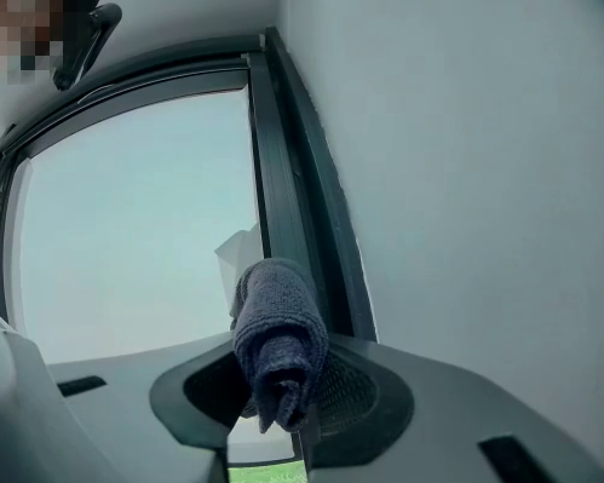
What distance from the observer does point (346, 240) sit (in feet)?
0.441

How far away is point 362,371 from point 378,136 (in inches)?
4.87

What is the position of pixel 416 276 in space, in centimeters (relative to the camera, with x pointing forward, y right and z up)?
(8.6, 6.0, -1.8)

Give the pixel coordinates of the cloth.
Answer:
(280,340)

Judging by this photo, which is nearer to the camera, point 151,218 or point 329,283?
point 329,283

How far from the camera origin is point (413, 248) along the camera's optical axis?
0.088m

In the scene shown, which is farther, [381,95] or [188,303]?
[188,303]

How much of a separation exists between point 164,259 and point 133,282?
7.7 cm

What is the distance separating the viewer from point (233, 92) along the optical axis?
343 mm

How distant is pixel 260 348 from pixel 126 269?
348 mm

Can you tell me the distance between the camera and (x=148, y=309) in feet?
0.810

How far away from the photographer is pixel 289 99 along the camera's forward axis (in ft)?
0.622

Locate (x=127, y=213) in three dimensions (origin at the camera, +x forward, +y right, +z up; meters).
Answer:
(0.263, -0.331, 0.056)

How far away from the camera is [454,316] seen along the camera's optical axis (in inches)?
2.63

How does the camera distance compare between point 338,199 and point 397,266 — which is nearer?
point 397,266

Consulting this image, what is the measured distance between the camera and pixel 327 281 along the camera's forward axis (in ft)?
0.467

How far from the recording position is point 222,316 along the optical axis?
0.268 m

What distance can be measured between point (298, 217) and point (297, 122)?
0.107 m
